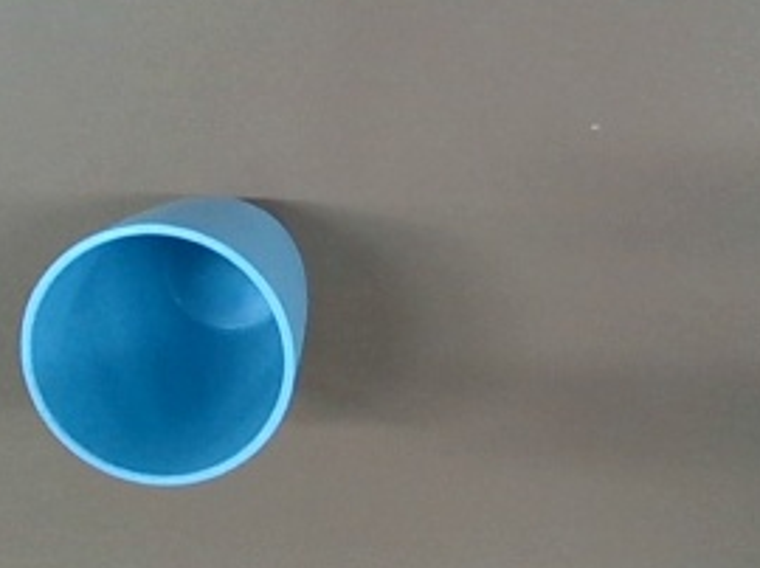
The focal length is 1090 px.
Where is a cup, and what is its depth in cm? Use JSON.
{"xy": [161, 336], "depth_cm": 39.5}
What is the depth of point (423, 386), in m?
0.426
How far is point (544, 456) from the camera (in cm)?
43.2
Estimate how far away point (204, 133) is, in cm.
40.4
